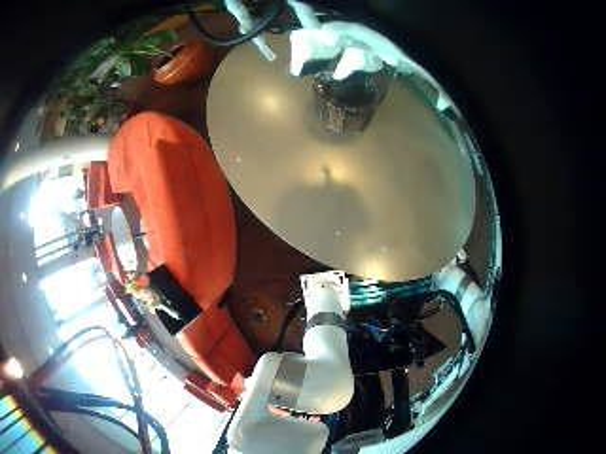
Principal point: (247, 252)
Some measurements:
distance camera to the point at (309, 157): 23.8 cm
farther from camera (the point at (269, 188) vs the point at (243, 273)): the point at (243, 273)
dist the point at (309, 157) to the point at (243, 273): 110.1 cm
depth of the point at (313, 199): 26.4 cm
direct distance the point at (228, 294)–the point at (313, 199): 133.2 cm
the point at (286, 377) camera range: 14.9 cm
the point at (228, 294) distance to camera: 143.1 cm
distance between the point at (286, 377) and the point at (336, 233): 27.4 cm
